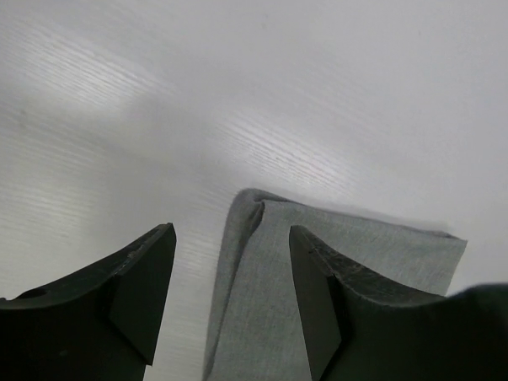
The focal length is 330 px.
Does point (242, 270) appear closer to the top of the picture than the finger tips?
no
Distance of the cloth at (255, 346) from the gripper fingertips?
around 0.201 m
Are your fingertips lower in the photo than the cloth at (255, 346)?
no
